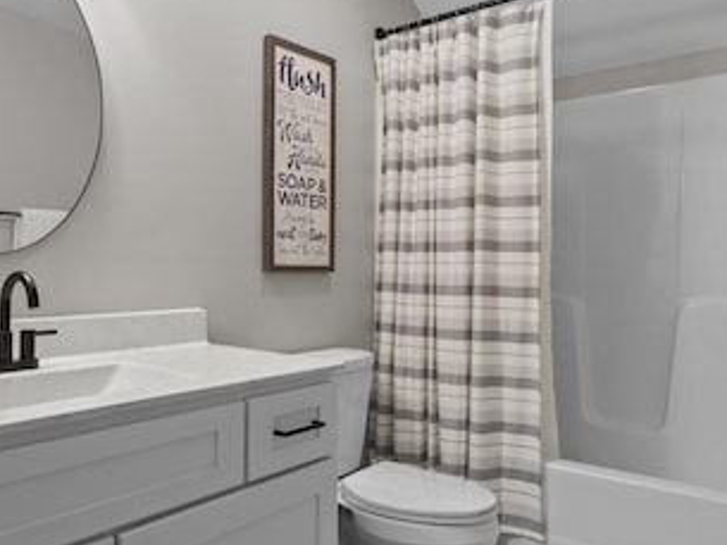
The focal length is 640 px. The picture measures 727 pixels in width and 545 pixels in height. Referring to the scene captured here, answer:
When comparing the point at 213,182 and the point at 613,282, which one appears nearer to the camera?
the point at 213,182

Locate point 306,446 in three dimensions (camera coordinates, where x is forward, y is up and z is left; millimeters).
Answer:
(1389, -376, 129)

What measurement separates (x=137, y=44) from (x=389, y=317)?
4.33 ft

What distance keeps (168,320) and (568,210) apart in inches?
72.7

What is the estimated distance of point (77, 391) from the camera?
138 centimetres

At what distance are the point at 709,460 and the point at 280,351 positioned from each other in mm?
1680

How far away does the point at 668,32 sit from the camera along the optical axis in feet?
8.49

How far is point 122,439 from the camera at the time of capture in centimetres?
102

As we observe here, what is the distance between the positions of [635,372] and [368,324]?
111 centimetres

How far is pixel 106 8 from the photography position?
164cm

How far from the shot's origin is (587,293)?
9.26ft

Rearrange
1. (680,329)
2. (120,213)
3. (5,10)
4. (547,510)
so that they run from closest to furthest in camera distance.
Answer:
(5,10) → (120,213) → (547,510) → (680,329)

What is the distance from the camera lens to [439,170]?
7.70 feet

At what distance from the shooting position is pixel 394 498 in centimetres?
183

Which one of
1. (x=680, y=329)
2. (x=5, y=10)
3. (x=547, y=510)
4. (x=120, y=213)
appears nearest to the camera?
(x=5, y=10)

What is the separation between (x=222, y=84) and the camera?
6.45 feet

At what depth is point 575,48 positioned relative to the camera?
2.78 metres

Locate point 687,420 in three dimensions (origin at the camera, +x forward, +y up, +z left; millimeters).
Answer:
(2575, -568, -1239)

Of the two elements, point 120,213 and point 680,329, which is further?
point 680,329

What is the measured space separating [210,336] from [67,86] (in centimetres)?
82

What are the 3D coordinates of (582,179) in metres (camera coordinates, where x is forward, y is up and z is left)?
(2.82, 0.40, -0.93)

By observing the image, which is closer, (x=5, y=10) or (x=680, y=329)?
(x=5, y=10)

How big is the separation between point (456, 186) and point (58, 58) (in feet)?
4.39
